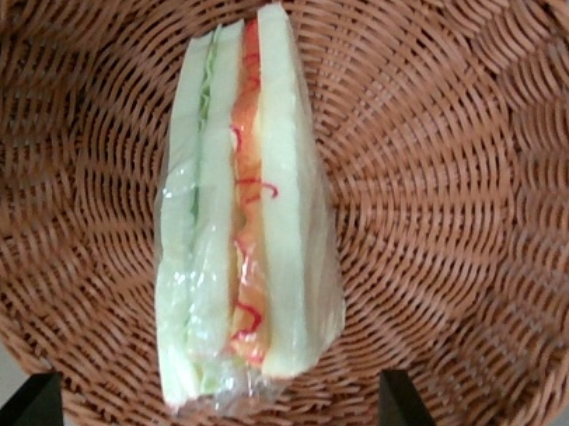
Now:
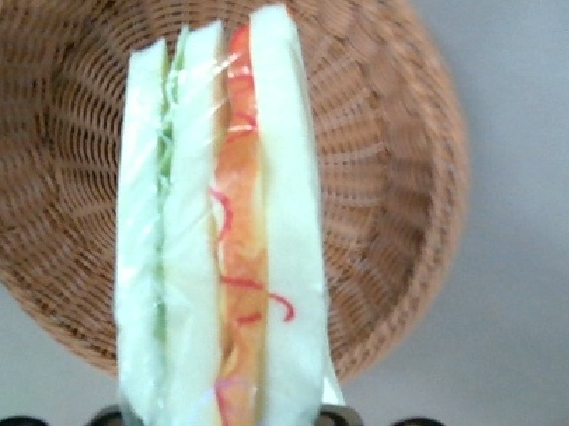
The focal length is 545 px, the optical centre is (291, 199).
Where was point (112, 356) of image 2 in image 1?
[112, 420]
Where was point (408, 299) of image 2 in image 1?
[524, 415]
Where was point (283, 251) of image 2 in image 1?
moved
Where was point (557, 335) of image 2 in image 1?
out of view
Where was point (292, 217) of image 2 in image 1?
moved
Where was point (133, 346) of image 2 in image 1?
moved
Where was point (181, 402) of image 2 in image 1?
moved
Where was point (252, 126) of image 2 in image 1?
moved
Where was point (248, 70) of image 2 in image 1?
moved
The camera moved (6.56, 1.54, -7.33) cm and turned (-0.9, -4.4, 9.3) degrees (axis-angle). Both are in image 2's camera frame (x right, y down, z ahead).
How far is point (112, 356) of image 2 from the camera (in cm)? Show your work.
In image 1: (112, 420)
Lens distortion: small
Corrected for the turn = (112, 420) rotated by (0.9, 4.4, -9.3) degrees = (194, 428)
Disparity in x = 194 − 112 = 82 px
Pixels from centre = 194 − 291 = -97 px
Depth = (focal length × move right − pixels from centre × move ahead) / disparity = (545 × 6.56 − (-97) × (-7.33)) / 82 = (3575.2 − 711.01) / 82 = 2864.19 / 82 = 34.9 cm
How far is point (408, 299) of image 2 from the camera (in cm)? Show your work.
In image 1: (524, 415)
Lens distortion: small
Corrected for the turn = (524, 415) rotated by (0.9, 4.4, -9.3) degrees = (606, 368)
Disparity in x = 606 − 408 = 198 px
Pixels from centre = 606 − 291 = 315 px
Depth = (focal length × move right − pixels from centre × move ahead) / disparity = (545 × 6.56 − 315 × (-7.33)) / 198 = (3575.2 − (-2308.95)) / 198 = 5884.15 / 198 = 29.7 cm
